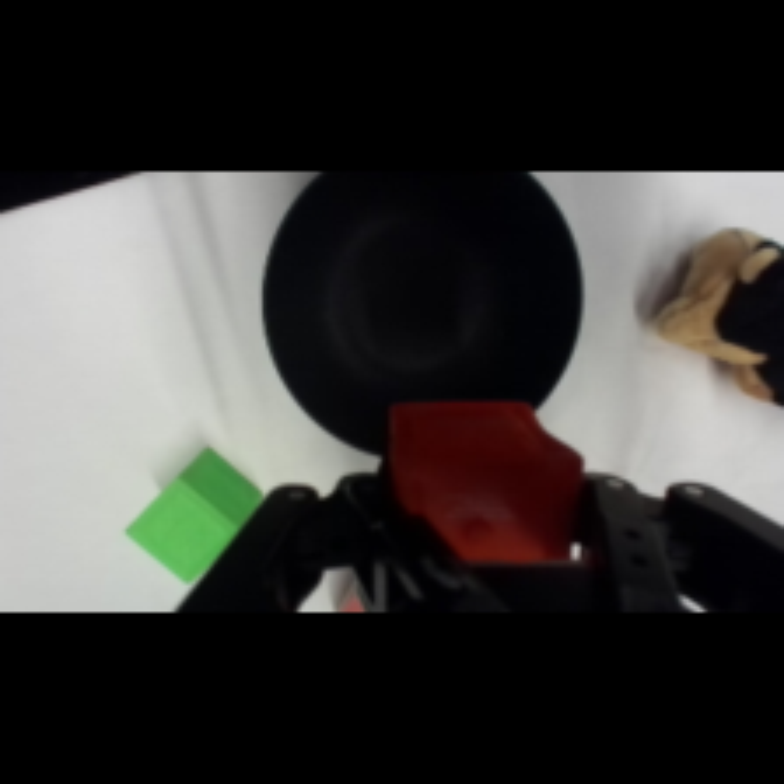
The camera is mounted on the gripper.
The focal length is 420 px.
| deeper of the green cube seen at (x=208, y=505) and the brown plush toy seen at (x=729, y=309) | The green cube. |
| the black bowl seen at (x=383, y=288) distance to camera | 28.4cm. |
